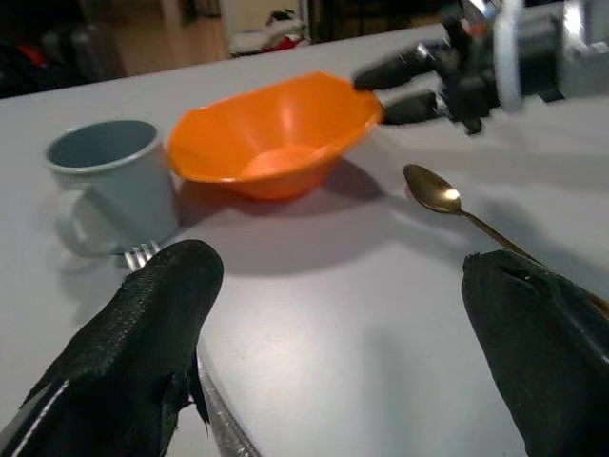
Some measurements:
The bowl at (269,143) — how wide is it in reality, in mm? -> ~167 mm
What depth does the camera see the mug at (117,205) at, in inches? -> ~10.5 in
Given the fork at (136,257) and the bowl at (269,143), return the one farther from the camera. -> the bowl
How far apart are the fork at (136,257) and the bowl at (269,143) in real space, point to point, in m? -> ~0.173 m
